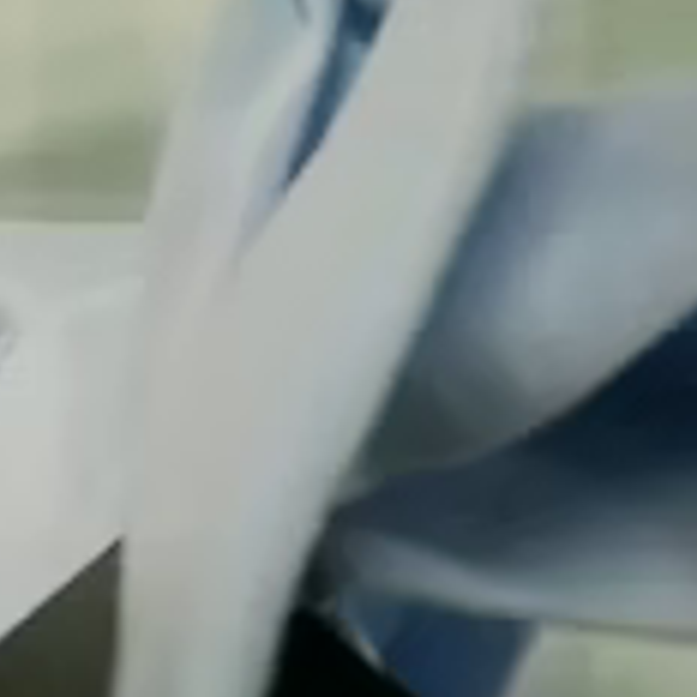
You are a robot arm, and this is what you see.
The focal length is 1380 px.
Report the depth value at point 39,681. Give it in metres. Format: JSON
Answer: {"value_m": 0.141}
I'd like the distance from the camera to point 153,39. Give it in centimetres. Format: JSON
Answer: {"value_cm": 34.6}
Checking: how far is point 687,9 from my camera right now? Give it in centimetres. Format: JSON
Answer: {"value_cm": 26.5}
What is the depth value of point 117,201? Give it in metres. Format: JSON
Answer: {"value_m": 0.352}
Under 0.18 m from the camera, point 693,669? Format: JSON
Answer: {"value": false}
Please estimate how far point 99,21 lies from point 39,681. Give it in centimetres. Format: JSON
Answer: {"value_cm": 25.1}
